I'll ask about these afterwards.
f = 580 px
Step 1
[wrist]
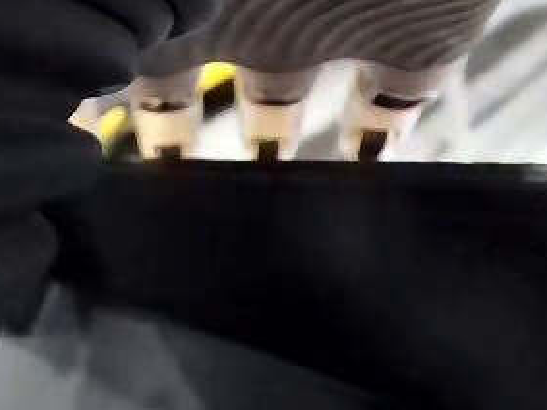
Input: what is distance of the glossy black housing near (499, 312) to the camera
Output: 11.1 cm.
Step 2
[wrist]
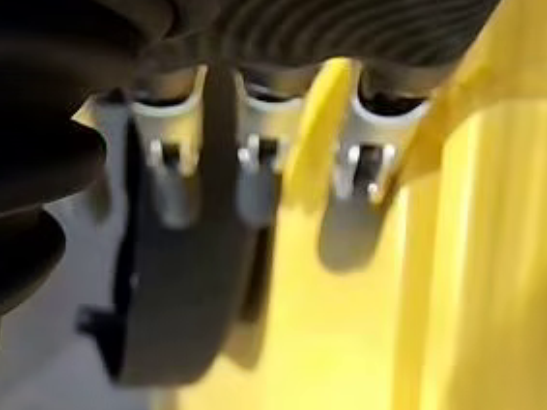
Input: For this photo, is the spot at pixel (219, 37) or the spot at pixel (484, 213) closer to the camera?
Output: The spot at pixel (219, 37).
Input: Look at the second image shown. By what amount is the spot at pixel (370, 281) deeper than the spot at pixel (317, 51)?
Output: 4.8 cm.
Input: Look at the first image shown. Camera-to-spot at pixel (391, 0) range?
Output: 9.7 cm.
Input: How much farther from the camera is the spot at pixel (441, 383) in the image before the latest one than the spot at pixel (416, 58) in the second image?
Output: 2.9 cm.
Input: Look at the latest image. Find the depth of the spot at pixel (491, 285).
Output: 12.1 cm.
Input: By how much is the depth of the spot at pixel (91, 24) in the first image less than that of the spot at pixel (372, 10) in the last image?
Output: 2.3 cm.
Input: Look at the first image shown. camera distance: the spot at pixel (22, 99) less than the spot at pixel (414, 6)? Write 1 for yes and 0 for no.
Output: 1
